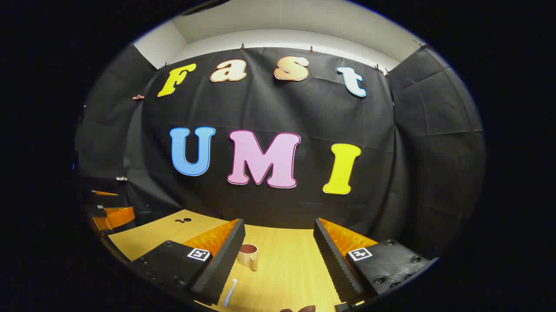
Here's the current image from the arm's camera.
how far apart pixel (246, 112) and the tan cup at (248, 256) 723 millimeters.
what's the real distance pixel (209, 139) to pixel (253, 76) 478 millimeters.
Has pixel (253, 76) got more than 300 millimeters of space between it and the camera? Yes.
Along the viewing direction, how far away is the tan cup at (248, 256)? 339 millimeters.
Tell me how far it is between pixel (376, 152) and pixel (351, 92). 459 millimeters.
Depth of pixel (351, 92) from the viewer? 695 millimeters.
Determine whether pixel (209, 139) is positioned at a distance of less than 1000 millimeters from the camera. Yes.
Distance of pixel (246, 112) from camera < 1000 millimeters? Yes.
